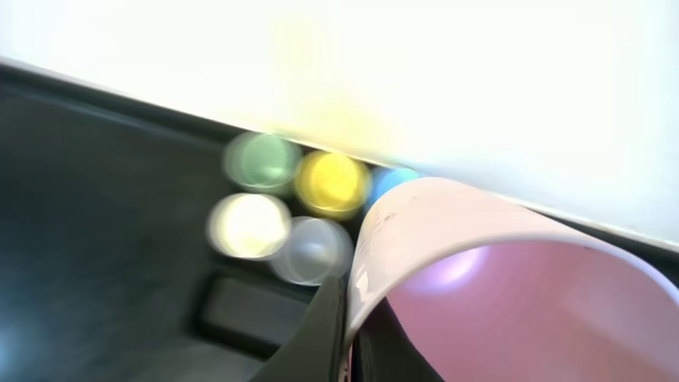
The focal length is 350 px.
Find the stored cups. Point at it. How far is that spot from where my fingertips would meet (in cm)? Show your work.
Where the fingertips would meet: pixel (332, 319), depth ~ 9.6 cm
Stored cups: pixel (313, 249), depth ~ 39.3 cm
Ahead = object depth - fingertip depth = 39.3 - 9.6 = 29.7 cm
Right of the fingertips ~ -2.1 cm
Down from the fingertips ~ 3.0 cm
Distance = sqrt(ahead**2 + right**2 + down**2) = sqrt(29.7**2 + (-2.1)**2 + 3.0**2) = 29.9 cm
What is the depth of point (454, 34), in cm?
26.8
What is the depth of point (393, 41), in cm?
28.4
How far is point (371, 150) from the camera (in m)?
0.44
